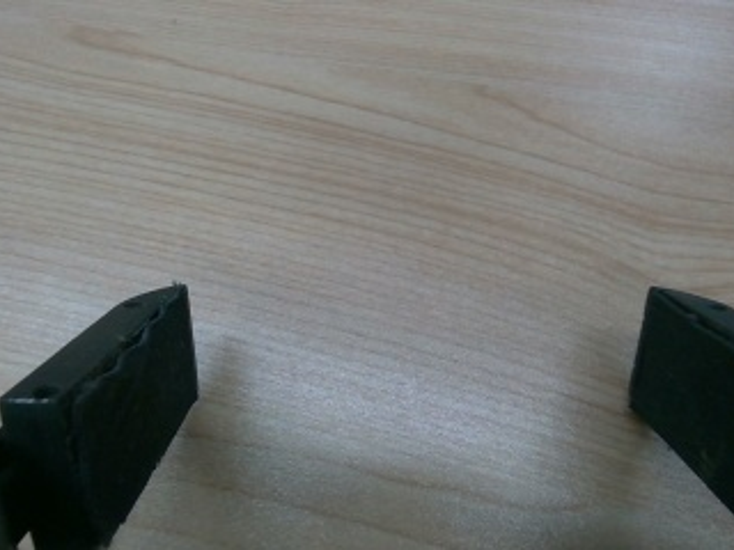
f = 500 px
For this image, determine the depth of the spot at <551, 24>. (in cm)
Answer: 14.3 centimeters
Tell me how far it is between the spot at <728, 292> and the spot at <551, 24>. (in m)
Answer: 0.088 meters
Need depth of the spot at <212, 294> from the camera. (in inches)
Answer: 4.4 inches
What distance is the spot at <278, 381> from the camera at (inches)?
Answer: 4.1 inches
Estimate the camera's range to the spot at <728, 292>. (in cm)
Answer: 11.1 centimeters
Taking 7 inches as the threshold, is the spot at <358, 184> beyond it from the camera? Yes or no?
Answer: no
